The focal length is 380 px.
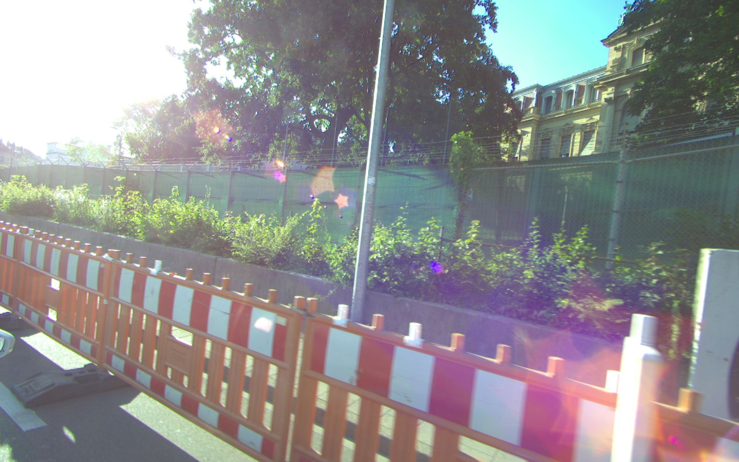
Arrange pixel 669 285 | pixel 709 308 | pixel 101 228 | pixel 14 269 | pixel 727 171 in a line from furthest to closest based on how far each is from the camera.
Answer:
pixel 101 228
pixel 727 171
pixel 14 269
pixel 669 285
pixel 709 308

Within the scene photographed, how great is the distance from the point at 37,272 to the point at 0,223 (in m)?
13.4

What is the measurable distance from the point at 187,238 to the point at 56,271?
4.26 m

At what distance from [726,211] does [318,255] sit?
231 inches

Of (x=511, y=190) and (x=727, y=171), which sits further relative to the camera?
(x=511, y=190)

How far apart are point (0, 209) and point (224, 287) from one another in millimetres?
13204

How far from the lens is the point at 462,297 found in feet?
16.4

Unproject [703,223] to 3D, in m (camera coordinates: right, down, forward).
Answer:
(4.30, -0.23, 4.91)

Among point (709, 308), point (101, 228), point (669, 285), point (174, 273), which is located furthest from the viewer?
point (101, 228)

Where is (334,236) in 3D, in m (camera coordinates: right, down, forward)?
(-0.84, -0.11, 8.67)

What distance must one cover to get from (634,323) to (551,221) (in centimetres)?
231

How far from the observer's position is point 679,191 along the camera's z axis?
507 cm

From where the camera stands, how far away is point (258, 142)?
24260 millimetres

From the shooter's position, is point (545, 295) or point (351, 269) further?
point (351, 269)

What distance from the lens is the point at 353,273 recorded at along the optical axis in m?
5.58

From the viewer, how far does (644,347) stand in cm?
372

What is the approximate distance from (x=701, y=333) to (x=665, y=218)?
94.3 inches

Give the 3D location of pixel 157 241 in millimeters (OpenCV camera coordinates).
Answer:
(-4669, 12, 8304)

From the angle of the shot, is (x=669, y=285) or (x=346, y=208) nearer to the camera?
(x=669, y=285)

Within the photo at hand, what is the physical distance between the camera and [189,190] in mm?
12355

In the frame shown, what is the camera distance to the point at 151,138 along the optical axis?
64.9 meters

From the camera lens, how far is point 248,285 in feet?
21.3

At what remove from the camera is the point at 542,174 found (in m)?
6.11
